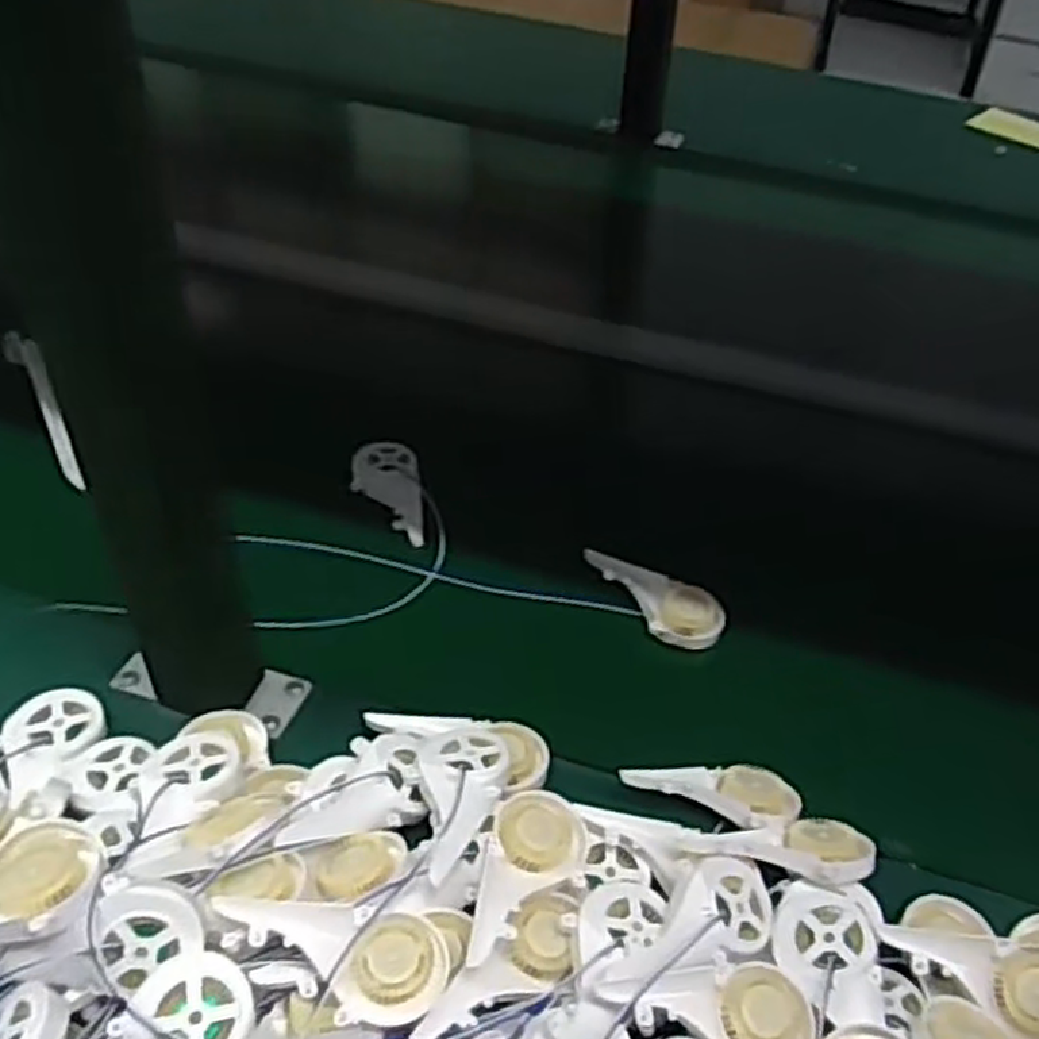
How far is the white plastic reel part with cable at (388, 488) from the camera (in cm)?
67.3
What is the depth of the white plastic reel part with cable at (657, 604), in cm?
61.6
